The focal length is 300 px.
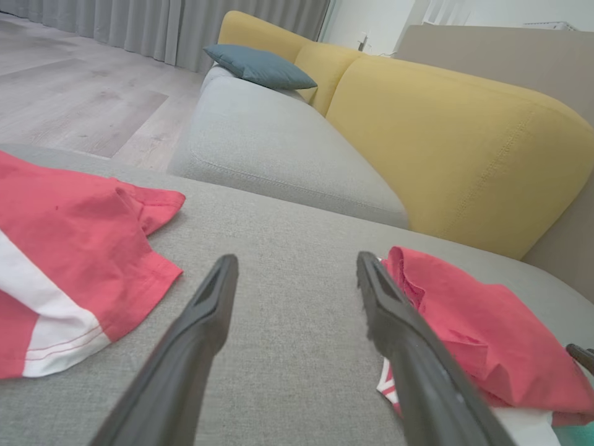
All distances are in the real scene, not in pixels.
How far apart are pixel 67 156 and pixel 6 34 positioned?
112.36 inches

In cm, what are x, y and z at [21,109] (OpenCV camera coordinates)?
(-114.5, -47.2, 122.1)

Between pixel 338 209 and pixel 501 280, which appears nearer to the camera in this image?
pixel 501 280

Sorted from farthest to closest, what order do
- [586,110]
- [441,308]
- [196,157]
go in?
1. [586,110]
2. [196,157]
3. [441,308]

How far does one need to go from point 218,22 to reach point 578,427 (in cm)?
383.9

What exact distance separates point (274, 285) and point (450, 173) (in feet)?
1.991

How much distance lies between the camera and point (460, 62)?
48.67 inches

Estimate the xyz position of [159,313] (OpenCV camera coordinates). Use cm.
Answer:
(-9.7, 6.4, 20.8)

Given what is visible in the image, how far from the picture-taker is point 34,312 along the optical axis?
0.563 feet

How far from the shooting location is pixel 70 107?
4.597 ft

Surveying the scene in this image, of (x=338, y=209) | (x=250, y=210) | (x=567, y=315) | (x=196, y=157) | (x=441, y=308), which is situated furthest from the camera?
(x=338, y=209)

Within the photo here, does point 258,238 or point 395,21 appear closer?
point 258,238

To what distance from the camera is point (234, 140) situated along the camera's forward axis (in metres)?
0.657

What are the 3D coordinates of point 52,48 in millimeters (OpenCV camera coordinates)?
(-1827, -1310, 2206)

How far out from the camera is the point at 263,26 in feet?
8.332

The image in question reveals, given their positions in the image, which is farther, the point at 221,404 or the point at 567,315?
the point at 567,315

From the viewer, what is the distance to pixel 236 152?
0.622m

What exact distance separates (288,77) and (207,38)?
2.152m

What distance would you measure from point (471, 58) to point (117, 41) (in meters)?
3.343

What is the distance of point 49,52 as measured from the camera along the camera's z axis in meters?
2.088

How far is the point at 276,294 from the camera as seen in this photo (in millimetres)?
261

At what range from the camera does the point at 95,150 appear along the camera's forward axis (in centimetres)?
114.7

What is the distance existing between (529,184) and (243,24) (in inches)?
101.92
